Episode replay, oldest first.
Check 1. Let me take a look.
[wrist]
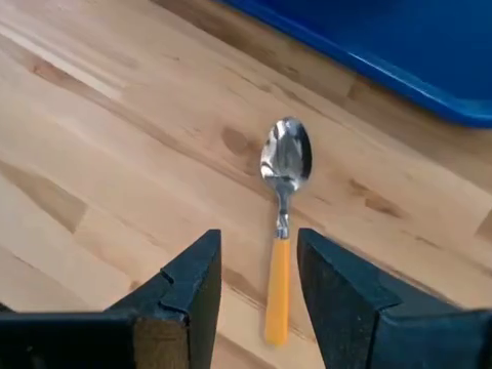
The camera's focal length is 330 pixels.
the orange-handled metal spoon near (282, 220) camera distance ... 11.2 inches.
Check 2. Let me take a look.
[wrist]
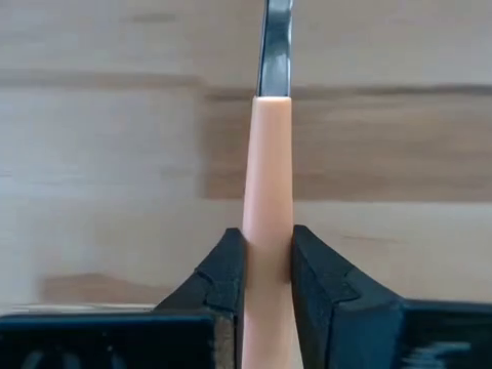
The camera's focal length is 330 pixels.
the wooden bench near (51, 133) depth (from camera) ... 4.6 inches.
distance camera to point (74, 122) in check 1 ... 11.6 inches.
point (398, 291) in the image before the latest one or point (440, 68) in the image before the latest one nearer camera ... Point (398, 291) in the image before the latest one.
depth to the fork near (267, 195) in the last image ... 3.9 inches.
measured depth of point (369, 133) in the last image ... 5.1 inches.
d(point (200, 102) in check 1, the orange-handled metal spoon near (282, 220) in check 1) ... 4.8 inches.
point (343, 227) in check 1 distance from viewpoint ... 11.2 inches.
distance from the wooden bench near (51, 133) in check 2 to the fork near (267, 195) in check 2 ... 3.2 inches.
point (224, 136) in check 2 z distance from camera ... 4.9 inches.
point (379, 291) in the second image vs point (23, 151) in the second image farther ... Point (23, 151) in the second image.
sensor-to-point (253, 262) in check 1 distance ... 11.6 inches.
